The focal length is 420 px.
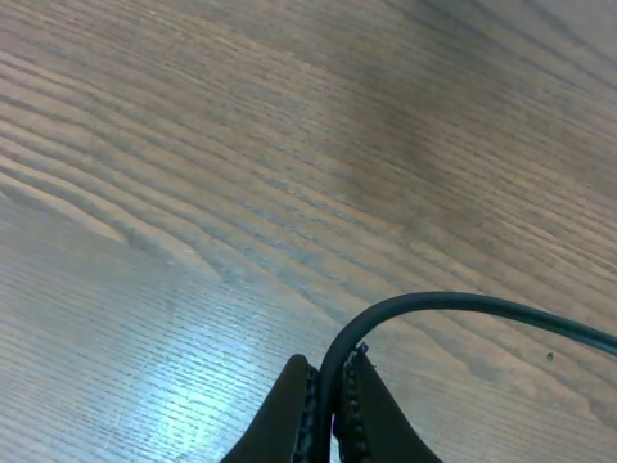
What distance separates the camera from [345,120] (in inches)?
9.92

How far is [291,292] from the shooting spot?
0.826 feet

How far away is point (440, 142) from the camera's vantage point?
25.1 cm

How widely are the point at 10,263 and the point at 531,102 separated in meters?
0.329

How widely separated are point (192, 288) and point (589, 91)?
0.895ft

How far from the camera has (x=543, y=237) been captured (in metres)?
0.250

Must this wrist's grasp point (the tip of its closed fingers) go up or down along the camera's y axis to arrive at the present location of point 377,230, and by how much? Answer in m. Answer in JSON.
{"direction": "up", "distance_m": 0.034}

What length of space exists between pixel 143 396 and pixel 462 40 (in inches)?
11.40

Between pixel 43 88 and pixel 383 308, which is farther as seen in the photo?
pixel 43 88

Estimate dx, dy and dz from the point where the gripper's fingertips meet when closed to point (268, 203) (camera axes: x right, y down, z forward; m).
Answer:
(-0.027, -0.050, 0.157)

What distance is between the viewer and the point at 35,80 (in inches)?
10.01

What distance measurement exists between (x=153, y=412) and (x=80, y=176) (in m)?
0.147

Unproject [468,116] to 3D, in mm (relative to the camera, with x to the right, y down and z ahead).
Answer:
(98, -71, 251)

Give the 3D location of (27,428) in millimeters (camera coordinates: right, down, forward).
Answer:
(-166, 117, 253)

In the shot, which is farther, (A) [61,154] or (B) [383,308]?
(A) [61,154]

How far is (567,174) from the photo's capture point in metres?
0.250

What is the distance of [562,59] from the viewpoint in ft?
0.822

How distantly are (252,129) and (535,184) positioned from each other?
17.6 cm

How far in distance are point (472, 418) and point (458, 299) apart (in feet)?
0.249

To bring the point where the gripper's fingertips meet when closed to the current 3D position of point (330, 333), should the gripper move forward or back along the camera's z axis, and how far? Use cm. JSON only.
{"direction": "forward", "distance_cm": 15.6}

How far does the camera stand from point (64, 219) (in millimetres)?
253

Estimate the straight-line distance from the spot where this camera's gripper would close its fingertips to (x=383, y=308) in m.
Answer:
0.144

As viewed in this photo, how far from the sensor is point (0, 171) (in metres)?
0.254

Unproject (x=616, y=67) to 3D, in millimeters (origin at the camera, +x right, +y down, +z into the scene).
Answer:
(193, -103, 250)
